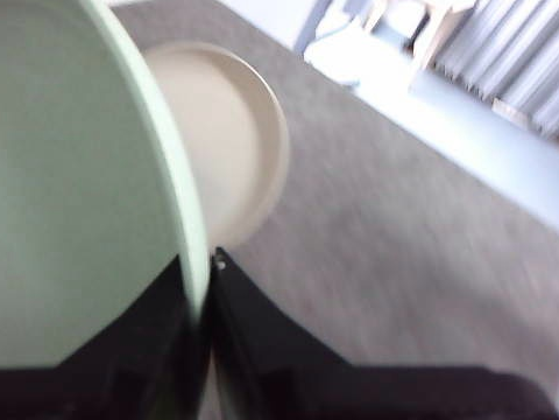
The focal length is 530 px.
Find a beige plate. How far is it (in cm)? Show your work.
Pixel: (223, 147)
Edges: (199, 42), (261, 223)
Size in the image = sqrt((261 - 199)**2 + (223 - 42)**2) = 191 px
True size ~ 18.1 cm
Distance = focal length * true size / size in the image = 530 * 18.1 / 191 = 50.2 cm
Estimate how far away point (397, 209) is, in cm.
69.9
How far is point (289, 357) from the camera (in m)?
0.081
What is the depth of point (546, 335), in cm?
61.0
